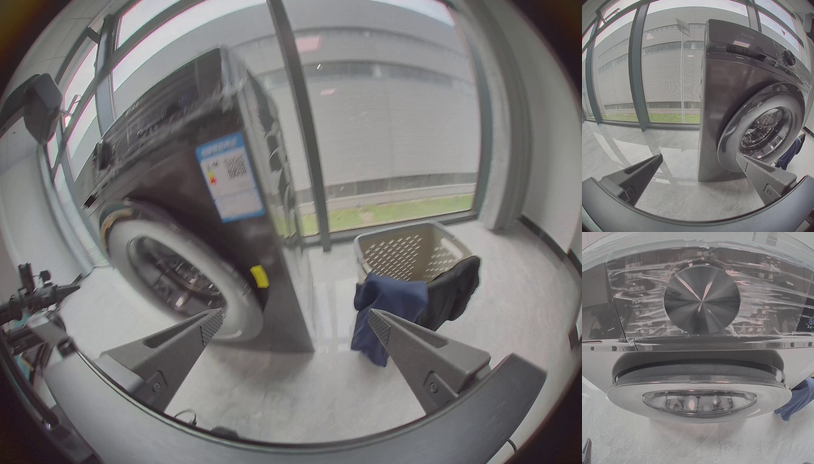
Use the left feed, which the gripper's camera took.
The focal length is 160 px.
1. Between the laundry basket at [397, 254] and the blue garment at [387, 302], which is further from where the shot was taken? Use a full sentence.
Ranking the blue garment at [387, 302] and the laundry basket at [397, 254] by depth, the farther comes out as the laundry basket.
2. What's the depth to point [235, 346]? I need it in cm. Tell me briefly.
The z-distance from the camera to point [235, 346] is 55.8cm.
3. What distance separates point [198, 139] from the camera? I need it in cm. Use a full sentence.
Seen from the camera, point [198, 139] lies at a depth of 15.9cm.
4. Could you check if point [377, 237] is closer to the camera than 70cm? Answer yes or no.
Yes
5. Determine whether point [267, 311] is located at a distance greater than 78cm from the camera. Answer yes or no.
No
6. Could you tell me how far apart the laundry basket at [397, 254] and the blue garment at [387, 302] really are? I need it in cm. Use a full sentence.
The direct distance between the laundry basket at [397, 254] and the blue garment at [387, 302] works out to 34.6cm.
